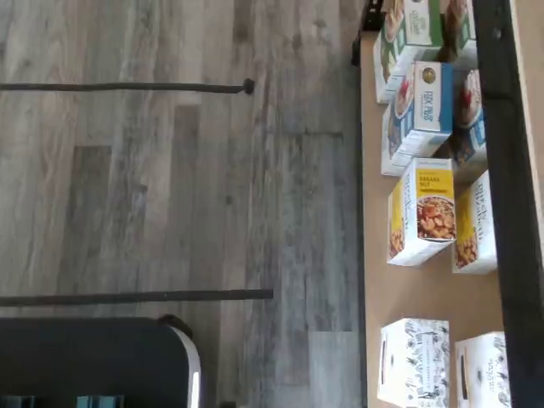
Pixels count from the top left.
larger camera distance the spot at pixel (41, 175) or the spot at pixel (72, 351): The spot at pixel (41, 175)
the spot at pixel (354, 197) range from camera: 1066 millimeters
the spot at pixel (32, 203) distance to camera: 1066 millimeters
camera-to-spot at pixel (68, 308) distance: 999 millimeters
